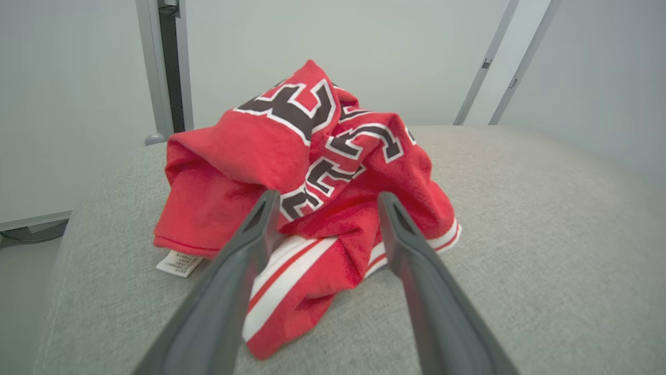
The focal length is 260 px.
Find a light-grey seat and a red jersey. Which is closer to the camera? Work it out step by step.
Light-grey seat: pixel (546, 234), depth ≈ 25.5 cm
Red jersey: pixel (312, 155), depth ≈ 14.1 cm
Comparison: 14.1 < 25.5
Answer: red jersey
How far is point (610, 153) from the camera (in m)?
0.714
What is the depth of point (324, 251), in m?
0.143
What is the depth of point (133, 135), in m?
0.523
